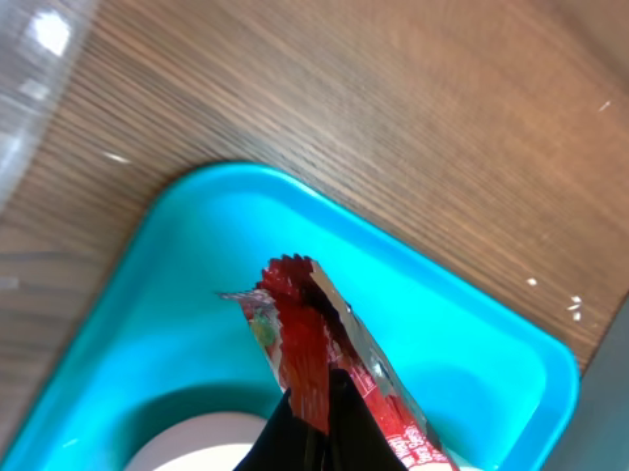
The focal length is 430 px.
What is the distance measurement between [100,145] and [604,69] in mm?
292

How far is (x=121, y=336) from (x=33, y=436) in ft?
0.194

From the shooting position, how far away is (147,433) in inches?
8.65

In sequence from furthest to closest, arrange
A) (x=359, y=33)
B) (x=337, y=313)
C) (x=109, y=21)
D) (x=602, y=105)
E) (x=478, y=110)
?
(x=602, y=105), (x=478, y=110), (x=359, y=33), (x=109, y=21), (x=337, y=313)

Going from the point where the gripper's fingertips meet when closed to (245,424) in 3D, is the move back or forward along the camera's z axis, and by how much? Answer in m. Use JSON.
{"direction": "forward", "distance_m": 0.117}

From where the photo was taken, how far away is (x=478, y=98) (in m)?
0.239

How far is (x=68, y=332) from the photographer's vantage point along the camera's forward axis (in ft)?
0.663

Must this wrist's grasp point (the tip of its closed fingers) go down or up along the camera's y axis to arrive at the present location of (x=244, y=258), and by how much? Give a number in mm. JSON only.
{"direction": "up", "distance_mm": 22}

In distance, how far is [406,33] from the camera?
22.0 cm

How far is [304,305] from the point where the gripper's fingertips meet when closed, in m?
0.018

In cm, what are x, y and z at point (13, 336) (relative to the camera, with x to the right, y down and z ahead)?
(-13.7, 4.6, 19.6)

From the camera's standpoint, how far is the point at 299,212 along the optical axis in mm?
218

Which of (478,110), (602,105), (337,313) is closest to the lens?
(337,313)

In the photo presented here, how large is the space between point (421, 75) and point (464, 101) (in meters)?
0.031

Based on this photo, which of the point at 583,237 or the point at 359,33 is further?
the point at 583,237

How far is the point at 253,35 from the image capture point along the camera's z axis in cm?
20.0

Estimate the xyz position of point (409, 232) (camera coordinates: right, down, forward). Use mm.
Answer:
(55, -2, 244)

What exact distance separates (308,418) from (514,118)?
23.7cm

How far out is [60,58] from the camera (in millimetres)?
178

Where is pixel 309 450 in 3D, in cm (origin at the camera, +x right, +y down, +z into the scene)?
(-0.1, 3.1, 6.2)

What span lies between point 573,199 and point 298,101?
19.3cm

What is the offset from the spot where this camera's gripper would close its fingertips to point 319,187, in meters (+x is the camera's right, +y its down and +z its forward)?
(0.001, -0.059, 0.128)

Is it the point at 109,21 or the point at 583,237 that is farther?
the point at 583,237

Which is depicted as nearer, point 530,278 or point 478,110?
point 478,110

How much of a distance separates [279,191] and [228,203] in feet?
0.083

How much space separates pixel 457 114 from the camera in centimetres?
23.8

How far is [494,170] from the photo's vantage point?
0.826ft
